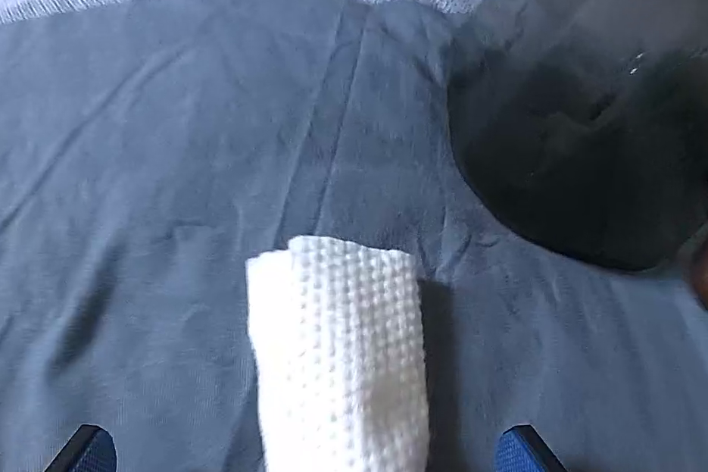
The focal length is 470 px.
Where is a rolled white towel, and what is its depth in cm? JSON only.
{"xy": [343, 425], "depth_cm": 10.9}
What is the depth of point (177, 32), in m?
0.215
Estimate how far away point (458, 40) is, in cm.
19.6
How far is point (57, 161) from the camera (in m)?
0.174
